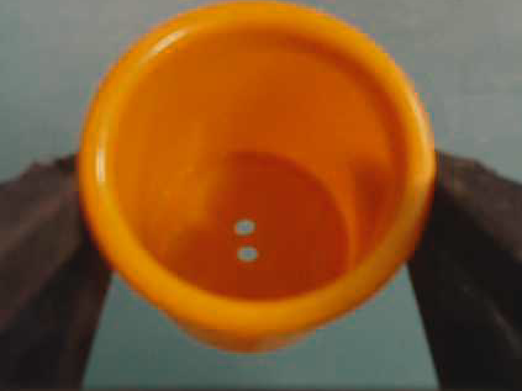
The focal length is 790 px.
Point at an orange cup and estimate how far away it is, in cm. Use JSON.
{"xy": [258, 153], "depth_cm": 16.2}
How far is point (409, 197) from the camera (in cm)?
11.8
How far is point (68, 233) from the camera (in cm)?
11.0
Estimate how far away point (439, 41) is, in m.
0.27
